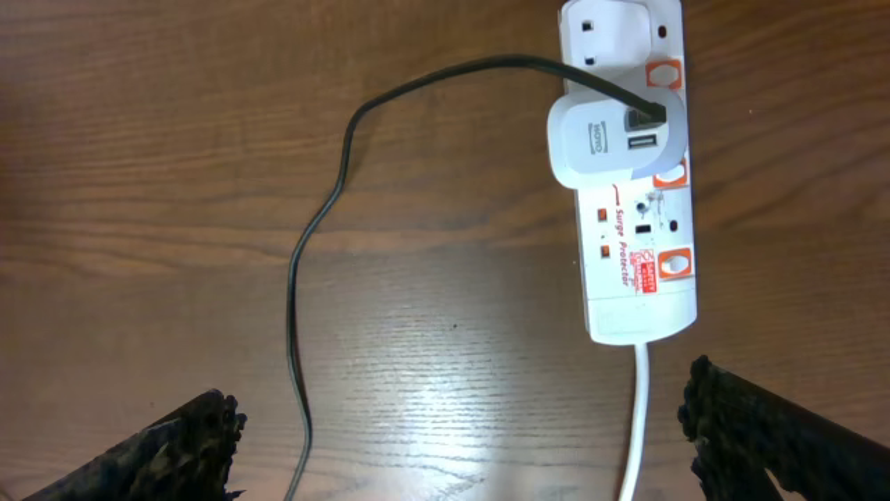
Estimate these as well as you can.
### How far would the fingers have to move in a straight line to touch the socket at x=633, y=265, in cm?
20.9 centimeters.

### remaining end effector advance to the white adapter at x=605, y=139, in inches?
6.2 inches.

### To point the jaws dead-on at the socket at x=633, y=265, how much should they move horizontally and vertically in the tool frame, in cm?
Right 11.3 centimeters, down 4.9 centimeters.

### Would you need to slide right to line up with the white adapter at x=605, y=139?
Yes.

